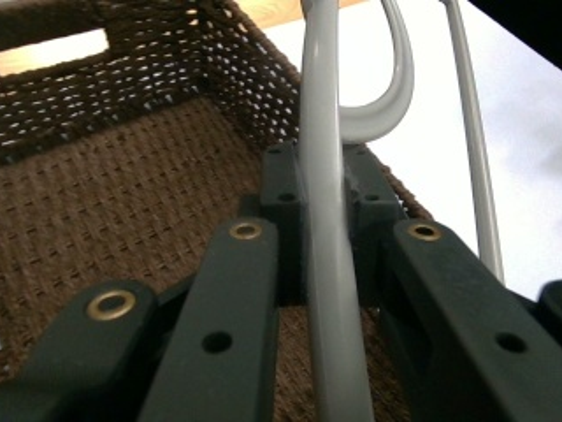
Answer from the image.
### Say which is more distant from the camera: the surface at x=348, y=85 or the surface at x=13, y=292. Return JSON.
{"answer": "surface at x=348, y=85"}

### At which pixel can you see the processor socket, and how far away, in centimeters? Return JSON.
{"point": null, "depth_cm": null}

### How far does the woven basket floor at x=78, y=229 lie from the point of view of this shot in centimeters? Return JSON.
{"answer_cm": 30}

